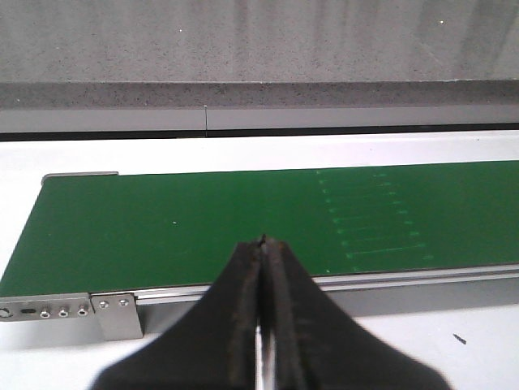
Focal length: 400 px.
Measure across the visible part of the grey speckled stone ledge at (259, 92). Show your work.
Actual size: about 3.6 cm
Edge pixels: (259, 83), (259, 107)
Size in pixels = 107 - 83 = 24 px
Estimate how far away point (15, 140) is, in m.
0.598
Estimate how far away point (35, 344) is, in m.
0.360
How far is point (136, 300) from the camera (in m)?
0.336
